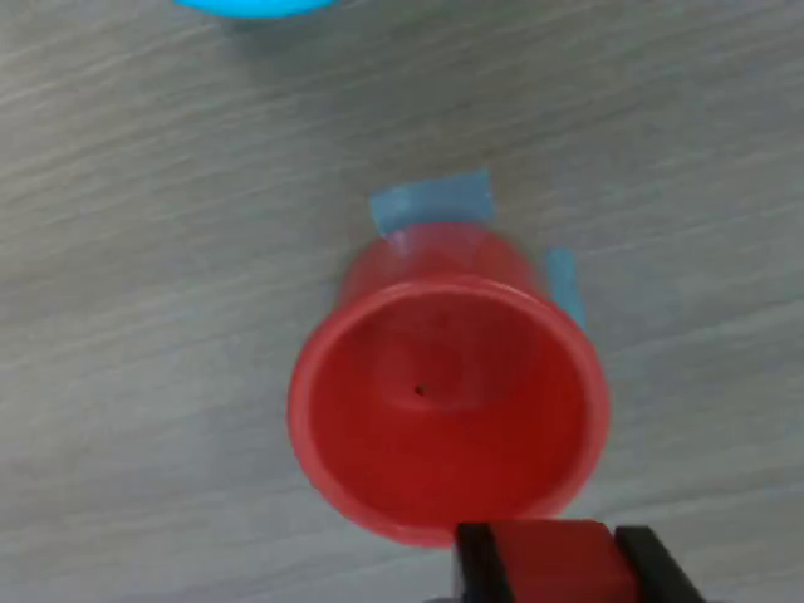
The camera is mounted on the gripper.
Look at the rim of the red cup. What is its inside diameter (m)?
0.09 meters
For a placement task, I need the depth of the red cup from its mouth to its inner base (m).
0.07 meters
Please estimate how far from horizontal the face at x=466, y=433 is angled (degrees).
86 degrees
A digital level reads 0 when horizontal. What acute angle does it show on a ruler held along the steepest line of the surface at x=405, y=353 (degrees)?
7 degrees
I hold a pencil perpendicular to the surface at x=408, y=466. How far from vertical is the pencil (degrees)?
82 degrees
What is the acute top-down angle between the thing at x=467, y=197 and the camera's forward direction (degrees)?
78 degrees
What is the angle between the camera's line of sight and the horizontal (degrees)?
66 degrees
